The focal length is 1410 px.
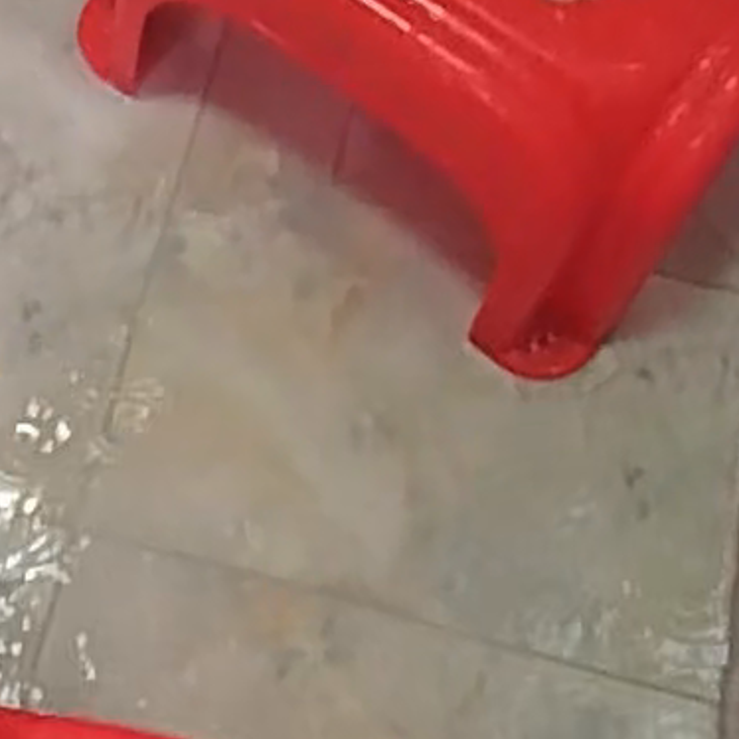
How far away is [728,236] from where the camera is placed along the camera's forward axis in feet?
2.45

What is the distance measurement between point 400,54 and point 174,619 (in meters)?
0.28

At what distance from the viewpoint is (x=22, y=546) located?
652 mm

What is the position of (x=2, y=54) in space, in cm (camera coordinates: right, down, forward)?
(-19.2, -16.5, 71.6)

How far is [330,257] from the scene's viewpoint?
2.351 ft

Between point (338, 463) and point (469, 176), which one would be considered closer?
point (469, 176)

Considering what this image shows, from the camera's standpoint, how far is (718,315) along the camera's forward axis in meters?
0.74

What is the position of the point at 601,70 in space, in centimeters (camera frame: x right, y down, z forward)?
(9.1, -11.8, 56.3)

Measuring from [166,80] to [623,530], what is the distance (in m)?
0.34

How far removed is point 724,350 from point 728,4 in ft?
0.72

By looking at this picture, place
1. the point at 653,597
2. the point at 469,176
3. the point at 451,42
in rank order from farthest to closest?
the point at 653,597, the point at 469,176, the point at 451,42

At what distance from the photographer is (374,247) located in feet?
2.38

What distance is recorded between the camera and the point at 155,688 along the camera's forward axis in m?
0.65

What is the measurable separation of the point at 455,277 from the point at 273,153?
0.374ft

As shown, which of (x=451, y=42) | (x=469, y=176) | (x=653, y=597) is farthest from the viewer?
(x=653, y=597)

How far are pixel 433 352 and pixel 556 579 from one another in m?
0.12

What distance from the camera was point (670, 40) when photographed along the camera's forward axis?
0.56 metres

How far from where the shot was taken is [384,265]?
72.2cm

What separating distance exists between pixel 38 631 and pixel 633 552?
28.1cm

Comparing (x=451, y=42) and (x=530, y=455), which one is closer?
(x=451, y=42)

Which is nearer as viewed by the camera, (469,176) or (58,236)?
(469,176)

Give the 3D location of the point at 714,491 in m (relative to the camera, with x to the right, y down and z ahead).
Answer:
(0.164, 0.057, 0.711)

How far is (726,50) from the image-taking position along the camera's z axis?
1.867ft
